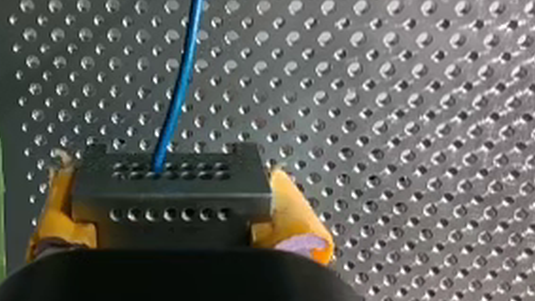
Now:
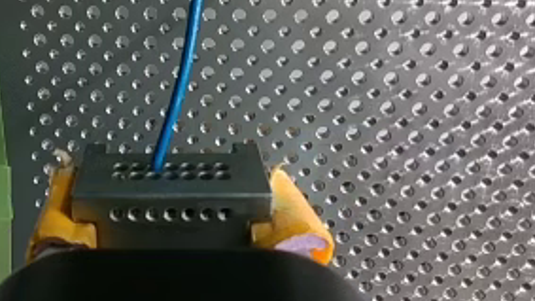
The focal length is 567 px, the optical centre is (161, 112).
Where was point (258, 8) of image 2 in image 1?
out of view
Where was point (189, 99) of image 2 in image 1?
hidden
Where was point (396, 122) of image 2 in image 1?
[395, 84]
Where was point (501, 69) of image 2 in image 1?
[505, 27]
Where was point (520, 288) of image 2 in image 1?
[523, 253]
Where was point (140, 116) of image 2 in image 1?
[133, 83]
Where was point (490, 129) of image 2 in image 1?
[492, 90]
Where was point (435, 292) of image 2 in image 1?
[436, 258]
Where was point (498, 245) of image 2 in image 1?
[500, 210]
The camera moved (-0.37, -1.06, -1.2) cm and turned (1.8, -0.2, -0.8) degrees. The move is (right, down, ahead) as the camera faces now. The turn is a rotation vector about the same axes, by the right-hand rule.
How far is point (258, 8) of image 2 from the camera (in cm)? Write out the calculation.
Same point in image 1: out of view, so can't triangulate
Depth by eye ≈ 37.4 cm
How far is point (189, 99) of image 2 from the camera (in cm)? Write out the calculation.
Same point in image 1: hidden, so can't triangulate
Depth by eye ≈ 40.1 cm
